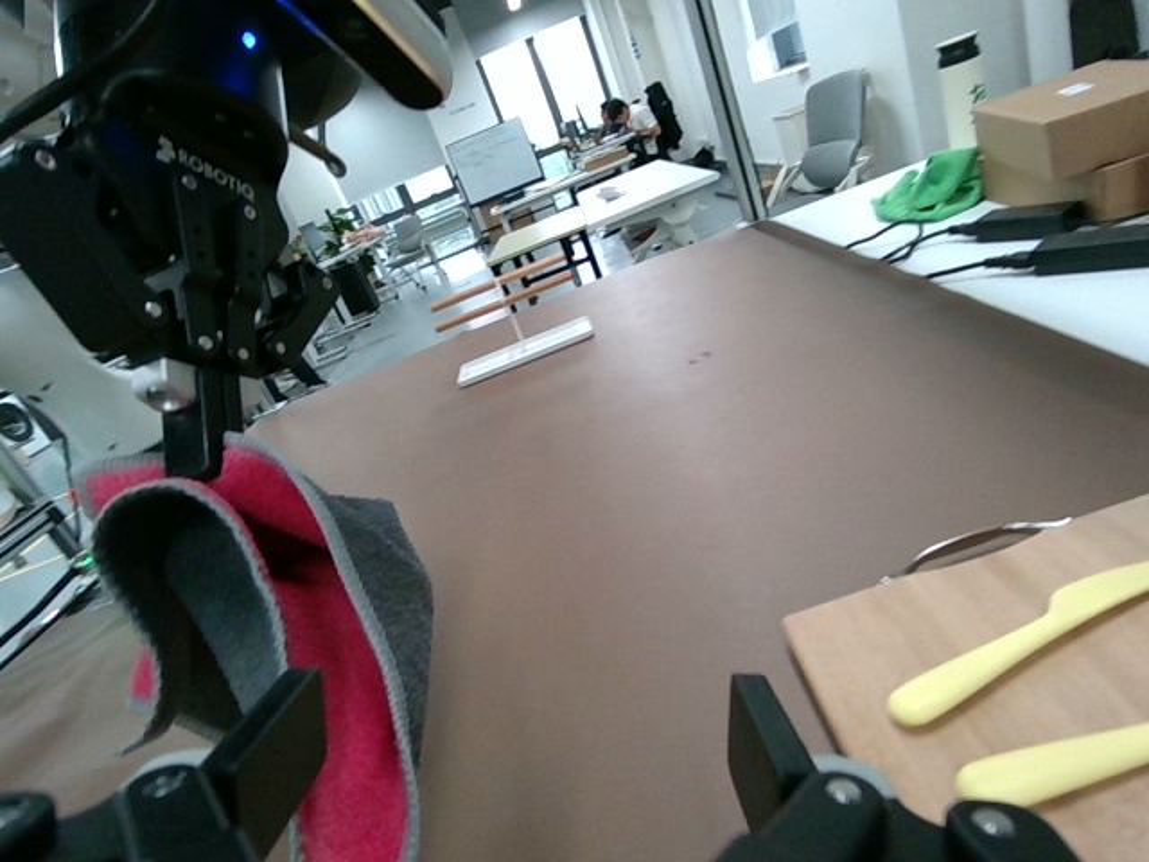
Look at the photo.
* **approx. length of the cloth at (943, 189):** 139 millimetres.
